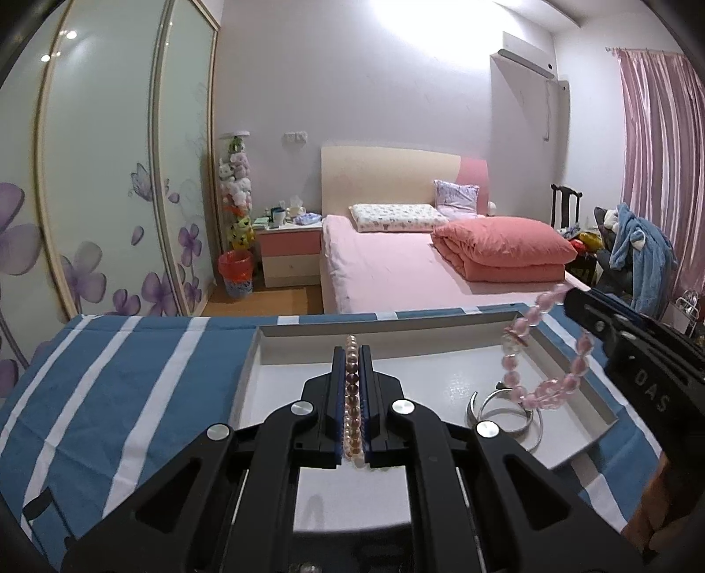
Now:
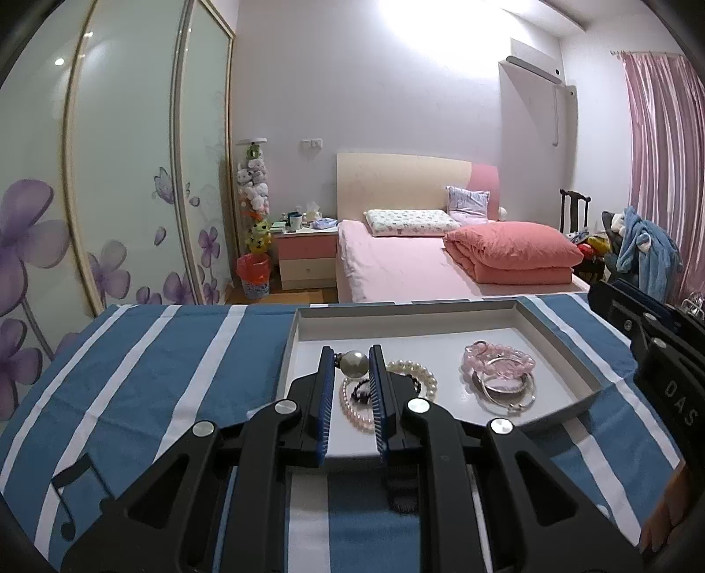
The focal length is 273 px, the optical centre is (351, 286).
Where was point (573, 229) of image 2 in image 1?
[564, 225]
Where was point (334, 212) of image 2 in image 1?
[318, 207]
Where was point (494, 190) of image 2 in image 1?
[483, 184]
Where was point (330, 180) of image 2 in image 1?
[314, 174]
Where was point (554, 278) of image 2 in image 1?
[547, 276]
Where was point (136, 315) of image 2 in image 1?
[98, 328]
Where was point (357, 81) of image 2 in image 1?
[343, 72]
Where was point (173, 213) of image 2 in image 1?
[151, 211]
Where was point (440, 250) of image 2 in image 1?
[428, 246]
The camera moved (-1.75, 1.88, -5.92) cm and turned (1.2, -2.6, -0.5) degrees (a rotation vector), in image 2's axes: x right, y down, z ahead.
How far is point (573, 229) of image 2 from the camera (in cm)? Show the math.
In image 1: (564, 225)
Lens distortion: too large to triangulate
Depth ≈ 192.6 cm
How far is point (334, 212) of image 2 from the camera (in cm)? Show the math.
In image 1: (318, 207)
Lens distortion: small
With the camera's turn undone = (318, 207) rotated by (-1.2, 2.6, 0.5) degrees = (331, 213)
Shift in x = 331 - 334 = -3 px, too small to triangulate
Depth ≈ 218.0 cm
